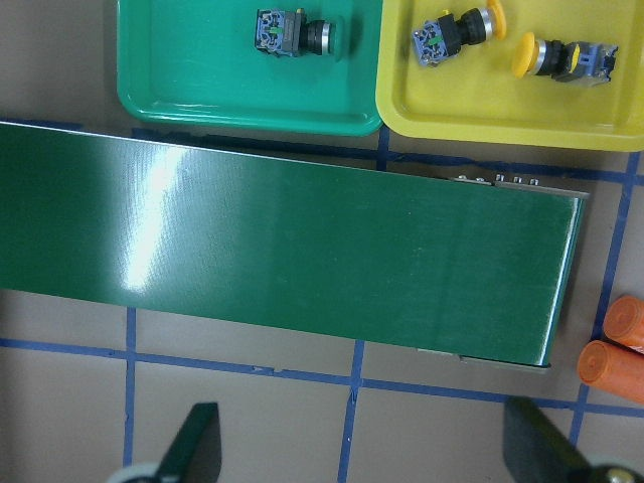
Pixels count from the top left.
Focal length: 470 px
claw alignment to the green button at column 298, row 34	left: 36 millimeters and up: 217 millimeters
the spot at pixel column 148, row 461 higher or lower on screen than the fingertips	lower
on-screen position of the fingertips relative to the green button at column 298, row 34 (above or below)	below
